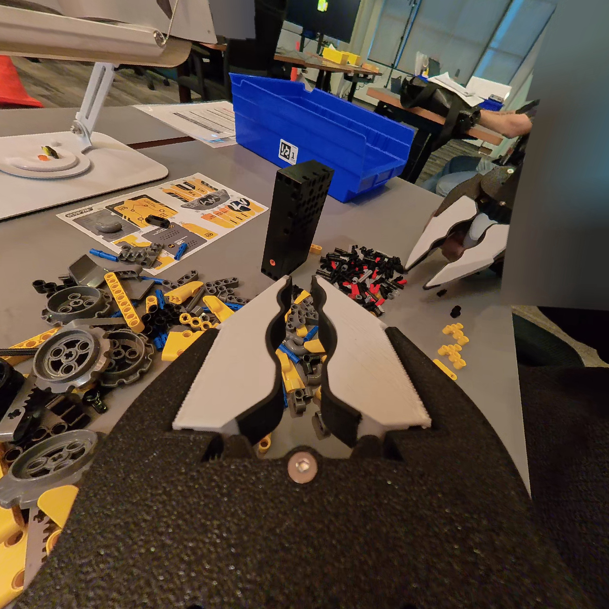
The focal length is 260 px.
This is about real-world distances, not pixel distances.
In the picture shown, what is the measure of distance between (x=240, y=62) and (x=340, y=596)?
2289 millimetres

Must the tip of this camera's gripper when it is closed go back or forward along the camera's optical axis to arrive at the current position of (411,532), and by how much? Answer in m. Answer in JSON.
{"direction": "back", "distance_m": 0.109}

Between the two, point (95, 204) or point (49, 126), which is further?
point (49, 126)

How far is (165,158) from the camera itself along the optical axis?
1.289 ft

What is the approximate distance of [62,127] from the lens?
379mm

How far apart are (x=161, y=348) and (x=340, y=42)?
22.352 feet

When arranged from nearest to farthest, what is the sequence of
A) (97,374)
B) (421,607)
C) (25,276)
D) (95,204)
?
(421,607) < (97,374) < (25,276) < (95,204)

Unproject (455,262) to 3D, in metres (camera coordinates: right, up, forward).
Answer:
(0.146, 0.040, 0.247)

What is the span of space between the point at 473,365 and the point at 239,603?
27.8cm

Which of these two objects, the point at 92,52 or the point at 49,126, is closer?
the point at 92,52

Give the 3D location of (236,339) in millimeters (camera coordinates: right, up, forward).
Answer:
(-24, -12, 90)

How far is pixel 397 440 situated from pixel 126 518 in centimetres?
5.6

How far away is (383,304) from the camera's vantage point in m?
0.283

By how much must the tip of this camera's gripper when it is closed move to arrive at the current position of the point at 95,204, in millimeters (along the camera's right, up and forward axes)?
(-229, 96, 128)

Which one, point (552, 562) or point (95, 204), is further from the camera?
point (95, 204)

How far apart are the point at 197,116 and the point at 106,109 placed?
0.165 m

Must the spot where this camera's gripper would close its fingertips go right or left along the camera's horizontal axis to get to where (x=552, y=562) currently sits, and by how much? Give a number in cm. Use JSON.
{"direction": "right", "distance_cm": 4.2}

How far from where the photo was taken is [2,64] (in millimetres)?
1688

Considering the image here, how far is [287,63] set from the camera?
238.0cm

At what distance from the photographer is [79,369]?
0.138m

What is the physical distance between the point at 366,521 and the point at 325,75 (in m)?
4.547

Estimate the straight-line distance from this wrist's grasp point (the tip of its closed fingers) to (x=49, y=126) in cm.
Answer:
49.1

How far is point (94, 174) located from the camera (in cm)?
31.2

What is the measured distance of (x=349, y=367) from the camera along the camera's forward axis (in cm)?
7.9

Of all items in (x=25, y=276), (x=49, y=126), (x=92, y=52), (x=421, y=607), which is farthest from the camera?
(x=49, y=126)

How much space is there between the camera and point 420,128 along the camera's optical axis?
145.3 centimetres

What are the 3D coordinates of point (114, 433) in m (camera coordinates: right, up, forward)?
(-0.046, -0.031, 0.062)
